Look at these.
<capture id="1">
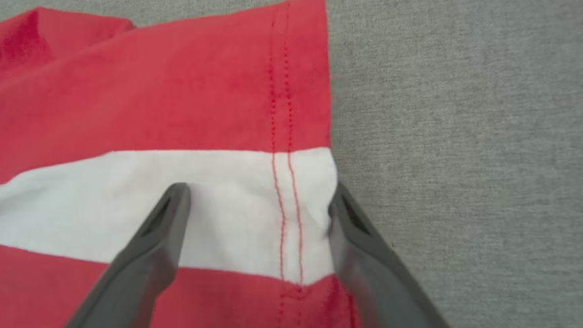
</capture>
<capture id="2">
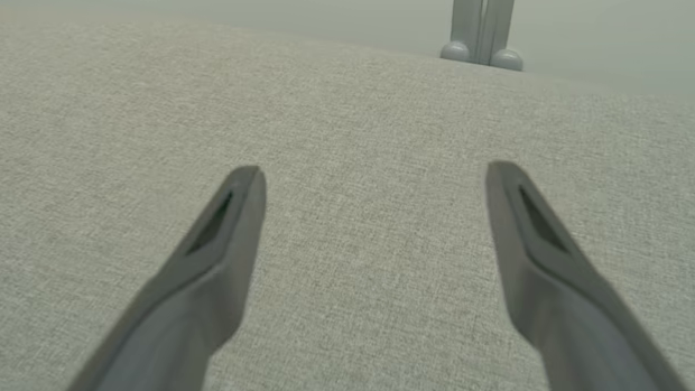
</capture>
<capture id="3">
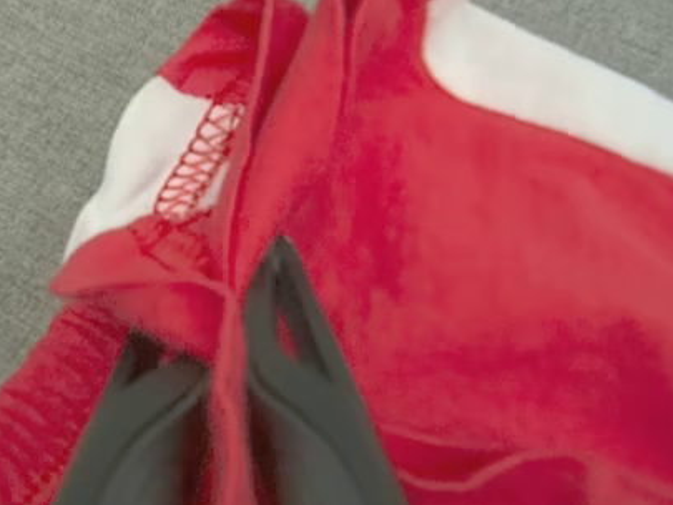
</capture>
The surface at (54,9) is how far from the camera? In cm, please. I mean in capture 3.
Close to 18 cm.
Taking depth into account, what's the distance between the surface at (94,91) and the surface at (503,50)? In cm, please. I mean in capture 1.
That's roughly 18 cm.
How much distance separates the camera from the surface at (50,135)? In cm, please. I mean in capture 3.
Looks like 16 cm.
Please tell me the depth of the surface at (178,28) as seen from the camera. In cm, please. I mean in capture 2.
Close to 48 cm.
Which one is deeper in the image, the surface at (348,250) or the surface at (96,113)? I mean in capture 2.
The surface at (96,113) is further.
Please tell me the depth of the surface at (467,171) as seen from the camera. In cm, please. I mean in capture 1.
About 14 cm from the camera.
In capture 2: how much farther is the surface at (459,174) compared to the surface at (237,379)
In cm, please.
Roughly 8 cm.
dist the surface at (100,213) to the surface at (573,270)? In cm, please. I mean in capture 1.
They're about 18 cm apart.
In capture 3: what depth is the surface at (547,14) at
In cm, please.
I'd say 20 cm.
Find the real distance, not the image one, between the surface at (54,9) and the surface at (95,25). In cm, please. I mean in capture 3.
Close to 1 cm.
